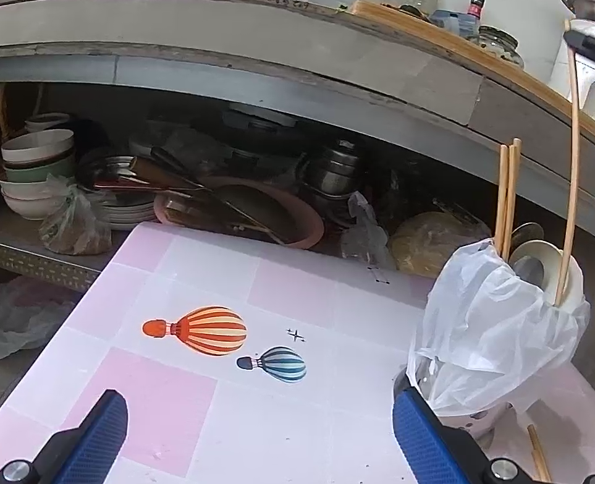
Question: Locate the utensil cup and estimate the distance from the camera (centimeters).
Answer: [485, 421], 26.5cm

